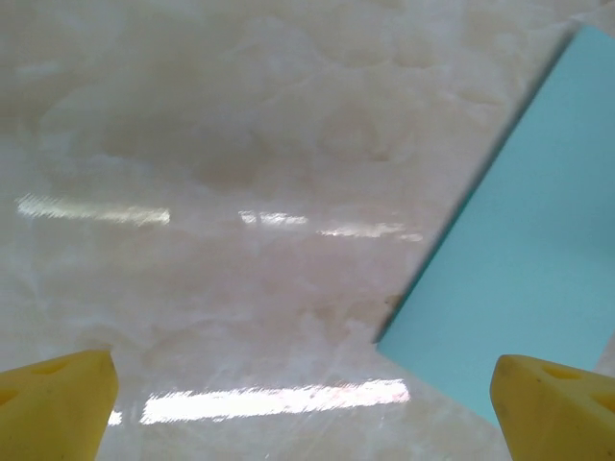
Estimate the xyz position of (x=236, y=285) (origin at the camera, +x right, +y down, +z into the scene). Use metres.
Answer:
(-0.028, 0.022, 0.162)

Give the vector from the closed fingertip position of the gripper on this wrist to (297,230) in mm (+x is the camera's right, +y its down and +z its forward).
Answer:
(-3, -36, 72)

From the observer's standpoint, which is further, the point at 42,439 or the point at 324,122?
the point at 324,122

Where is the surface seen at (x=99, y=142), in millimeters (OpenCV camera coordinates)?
(-77, -35, 142)

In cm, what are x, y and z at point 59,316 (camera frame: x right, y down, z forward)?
(-9.4, 3.2, 14.6)

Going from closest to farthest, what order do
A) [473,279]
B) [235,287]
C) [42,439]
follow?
1. [42,439]
2. [235,287]
3. [473,279]

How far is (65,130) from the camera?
0.139 m

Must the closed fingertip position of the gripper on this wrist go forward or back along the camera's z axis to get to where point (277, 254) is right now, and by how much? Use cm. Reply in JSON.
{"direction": "forward", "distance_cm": 7.1}

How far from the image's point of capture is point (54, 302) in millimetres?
145

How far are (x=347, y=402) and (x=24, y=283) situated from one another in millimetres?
148

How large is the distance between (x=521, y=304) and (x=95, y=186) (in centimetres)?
21.4

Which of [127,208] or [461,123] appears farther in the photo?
[461,123]

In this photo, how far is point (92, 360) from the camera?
0.282 ft

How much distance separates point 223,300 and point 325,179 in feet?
0.225

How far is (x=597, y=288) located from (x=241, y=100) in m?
0.223

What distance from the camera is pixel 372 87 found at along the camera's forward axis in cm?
16.7

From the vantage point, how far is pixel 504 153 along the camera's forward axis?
18.9cm

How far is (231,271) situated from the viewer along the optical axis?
16.1 cm

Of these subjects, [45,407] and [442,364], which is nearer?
[45,407]

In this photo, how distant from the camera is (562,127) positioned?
19.7cm

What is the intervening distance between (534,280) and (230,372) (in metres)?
0.167

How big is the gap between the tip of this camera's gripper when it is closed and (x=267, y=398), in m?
0.090

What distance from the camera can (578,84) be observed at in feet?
0.644

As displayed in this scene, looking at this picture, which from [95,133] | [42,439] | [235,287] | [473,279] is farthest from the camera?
[473,279]

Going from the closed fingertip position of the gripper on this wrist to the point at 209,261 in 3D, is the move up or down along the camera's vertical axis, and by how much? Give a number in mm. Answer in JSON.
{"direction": "up", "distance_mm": 23}

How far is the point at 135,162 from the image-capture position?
0.146m

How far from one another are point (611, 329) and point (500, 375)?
7.51 inches
